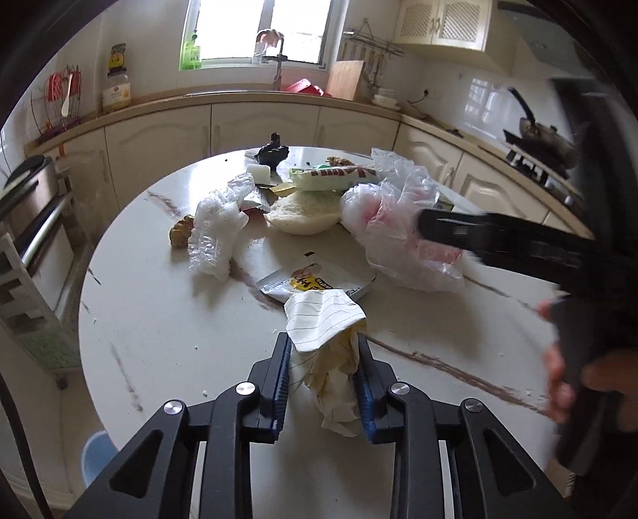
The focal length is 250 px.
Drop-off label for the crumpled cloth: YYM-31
Who's closer to the camera, the pink-white plastic bag @ (399, 223) or the point @ (303, 215)? the pink-white plastic bag
Looking at this photo, what's the depth of the round marble table @ (160, 339) (millimetres)? 160 millimetres
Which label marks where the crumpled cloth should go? YYM-31
Could you estimate how far the spot at (185, 416) is from the camera (millimetres)? 65 millimetres
The pink-white plastic bag @ (399, 223) from the round marble table @ (160, 339), distance (millimetres)? 204 millimetres
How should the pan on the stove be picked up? Hold it by its long black handle and keep it level, in case it is hot or full.
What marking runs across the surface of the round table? It has brownish, marble-like veins on a white surface.
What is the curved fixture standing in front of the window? A kitchen faucet
